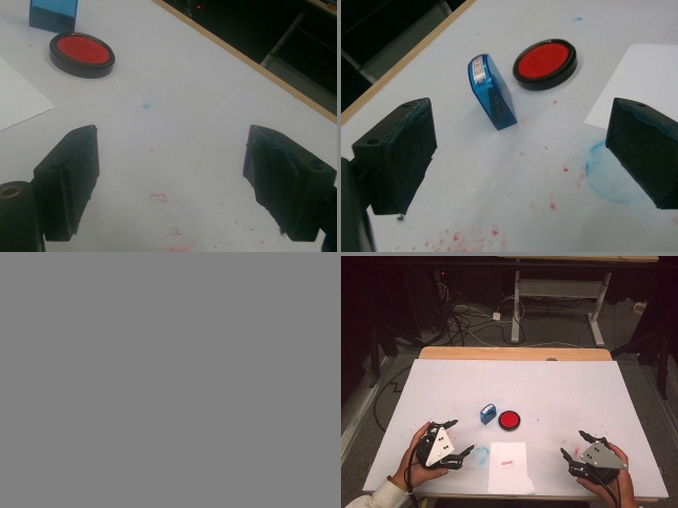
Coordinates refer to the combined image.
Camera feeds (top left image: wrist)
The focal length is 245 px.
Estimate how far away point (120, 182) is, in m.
0.18
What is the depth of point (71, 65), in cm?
24.0
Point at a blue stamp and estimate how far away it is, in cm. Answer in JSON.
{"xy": [53, 14], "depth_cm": 27.4}
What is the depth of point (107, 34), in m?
0.33
